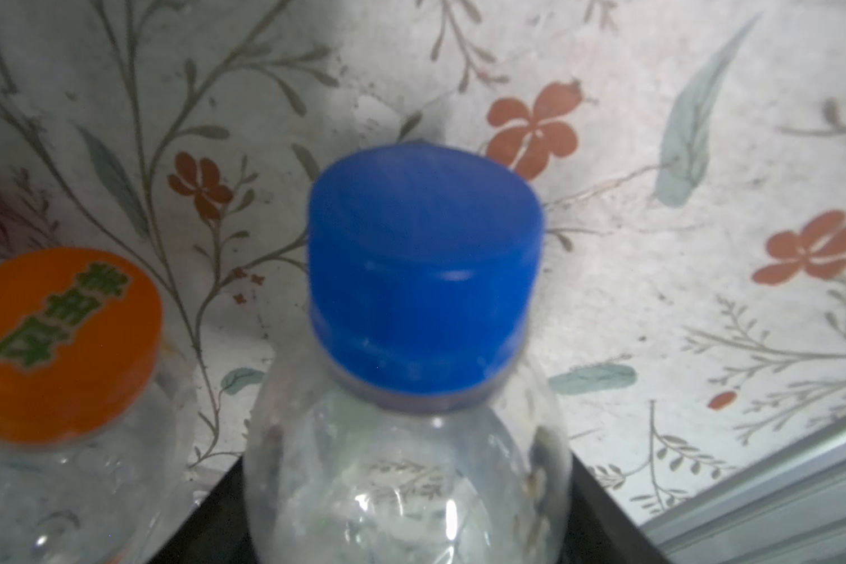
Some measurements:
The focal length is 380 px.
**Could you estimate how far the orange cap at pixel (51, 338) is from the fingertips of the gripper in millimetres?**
~74mm.

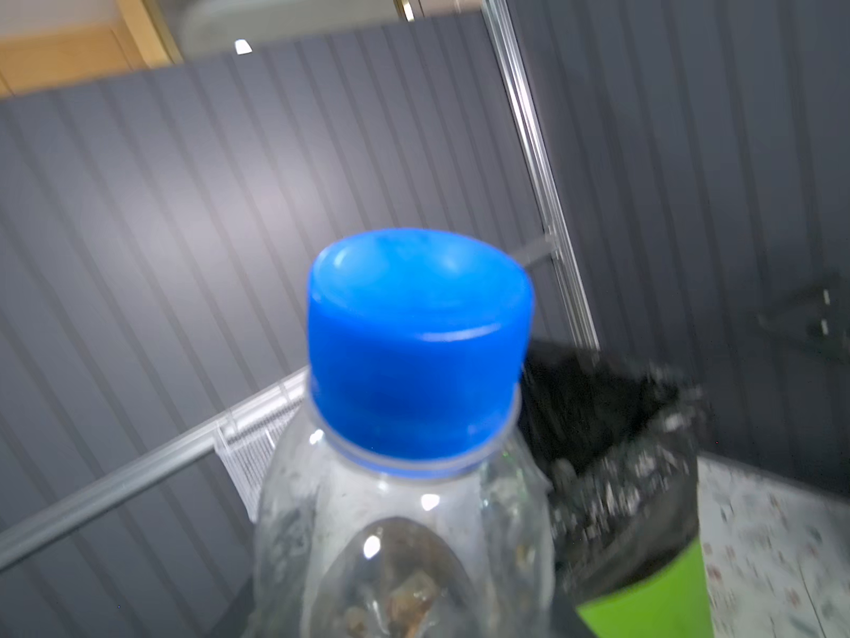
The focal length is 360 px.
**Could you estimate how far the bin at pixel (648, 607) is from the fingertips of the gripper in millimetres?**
~404mm.

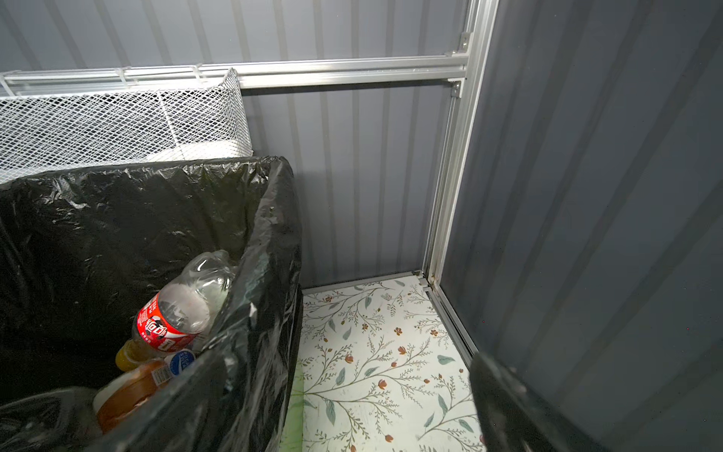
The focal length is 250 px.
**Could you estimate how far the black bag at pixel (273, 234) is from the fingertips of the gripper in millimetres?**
~98mm.

